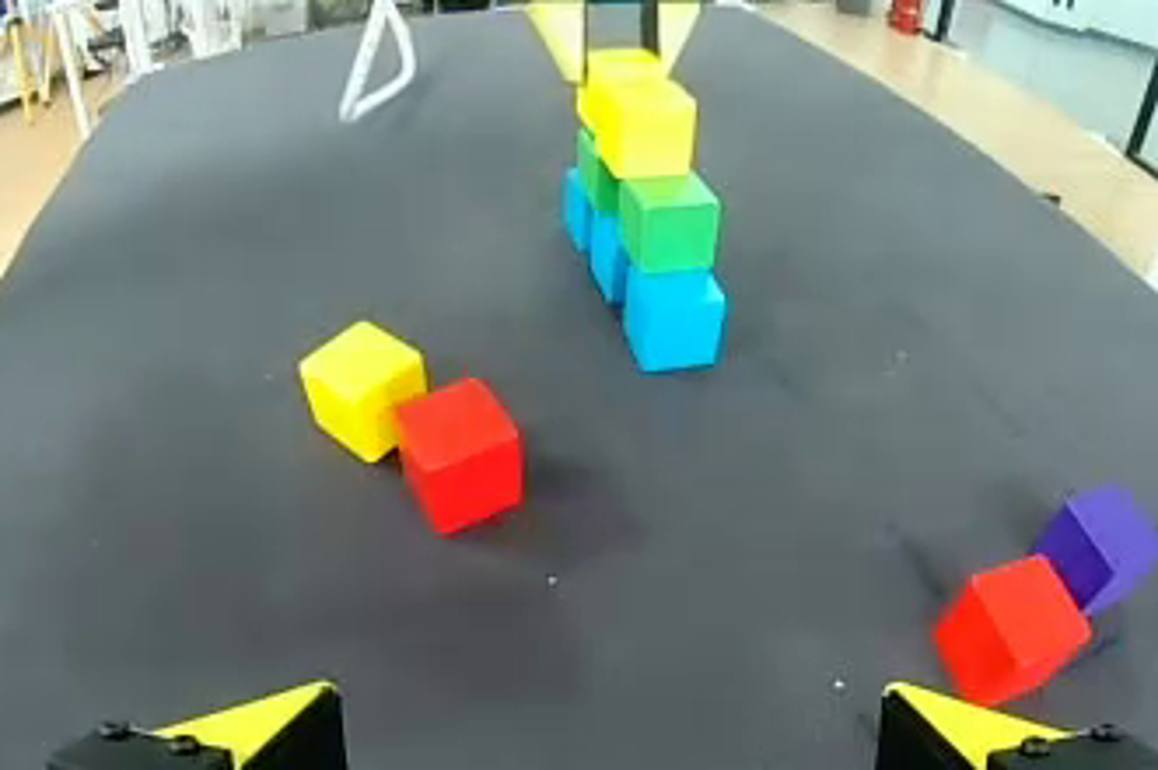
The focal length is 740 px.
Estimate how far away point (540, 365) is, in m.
0.274
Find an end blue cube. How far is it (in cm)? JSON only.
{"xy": [673, 313], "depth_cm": 26.5}
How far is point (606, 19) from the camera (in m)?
0.646
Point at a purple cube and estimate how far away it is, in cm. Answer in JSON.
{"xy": [1100, 540], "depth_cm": 19.6}
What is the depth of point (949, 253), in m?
0.360
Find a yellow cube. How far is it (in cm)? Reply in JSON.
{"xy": [634, 113], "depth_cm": 24.8}
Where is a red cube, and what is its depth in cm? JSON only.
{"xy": [456, 435], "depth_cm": 20.7}
